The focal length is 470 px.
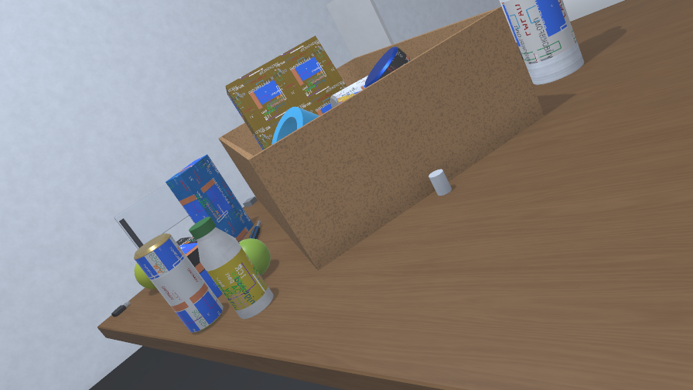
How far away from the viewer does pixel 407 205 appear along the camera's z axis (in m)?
0.64

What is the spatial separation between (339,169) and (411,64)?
165mm

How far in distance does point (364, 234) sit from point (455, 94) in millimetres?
225

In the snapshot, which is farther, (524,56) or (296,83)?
(296,83)

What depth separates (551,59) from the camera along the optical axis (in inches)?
31.02

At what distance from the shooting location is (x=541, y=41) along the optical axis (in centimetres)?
78.0

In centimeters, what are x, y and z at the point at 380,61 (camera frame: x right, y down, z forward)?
(5.8, -23.0, 80.4)

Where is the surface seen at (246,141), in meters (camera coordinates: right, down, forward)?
(-0.244, -0.131, 1.134)

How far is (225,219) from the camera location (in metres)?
0.89

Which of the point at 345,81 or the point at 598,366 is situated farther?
the point at 345,81

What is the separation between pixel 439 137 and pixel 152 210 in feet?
7.42

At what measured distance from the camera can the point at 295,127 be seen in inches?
35.00

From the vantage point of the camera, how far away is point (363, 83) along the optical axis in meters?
0.94

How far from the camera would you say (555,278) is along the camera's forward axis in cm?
37.5

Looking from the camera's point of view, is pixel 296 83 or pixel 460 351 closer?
pixel 460 351

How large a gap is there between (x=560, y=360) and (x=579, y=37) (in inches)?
33.90

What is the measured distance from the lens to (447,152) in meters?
0.64
